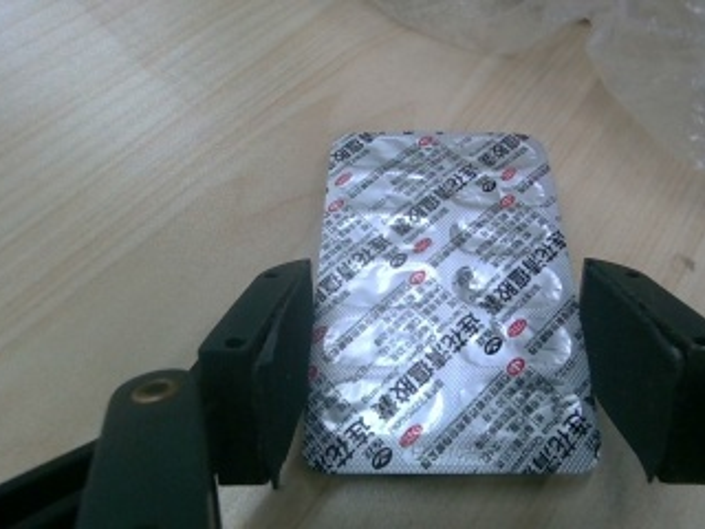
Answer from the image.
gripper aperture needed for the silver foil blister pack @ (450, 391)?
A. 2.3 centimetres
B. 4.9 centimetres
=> B
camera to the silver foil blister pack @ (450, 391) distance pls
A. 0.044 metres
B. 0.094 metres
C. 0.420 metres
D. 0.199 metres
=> B
